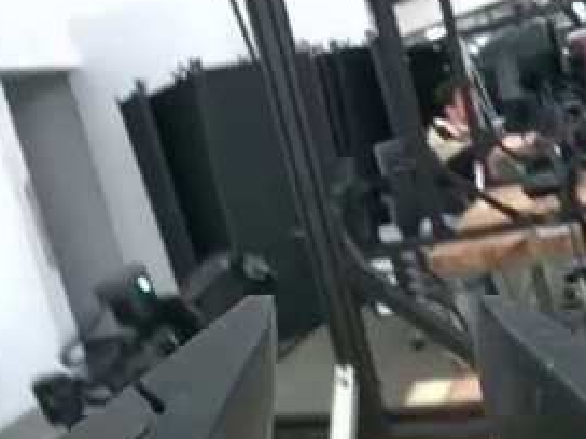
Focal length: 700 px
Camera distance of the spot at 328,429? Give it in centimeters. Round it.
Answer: ~87 cm.
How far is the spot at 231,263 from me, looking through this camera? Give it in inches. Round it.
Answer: ~43 in.
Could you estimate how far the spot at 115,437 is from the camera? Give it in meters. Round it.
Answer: ~0.06 m.
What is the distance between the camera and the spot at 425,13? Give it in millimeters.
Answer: ~3726 mm.
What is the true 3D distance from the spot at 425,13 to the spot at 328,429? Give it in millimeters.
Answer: ~3238 mm.
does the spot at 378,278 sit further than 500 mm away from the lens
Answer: Yes.
